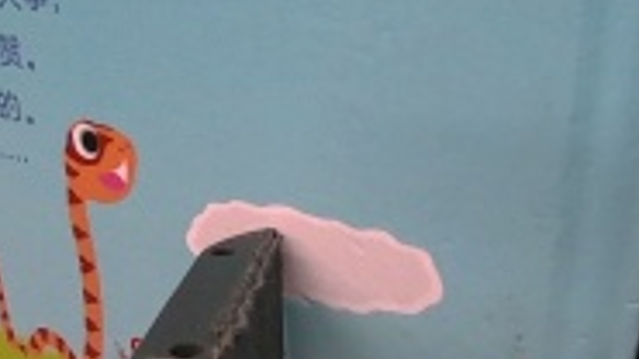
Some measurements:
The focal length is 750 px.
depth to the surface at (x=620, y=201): 7.7 cm
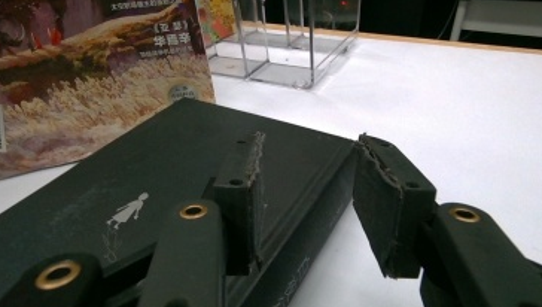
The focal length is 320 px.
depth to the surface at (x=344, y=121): 28.0 cm
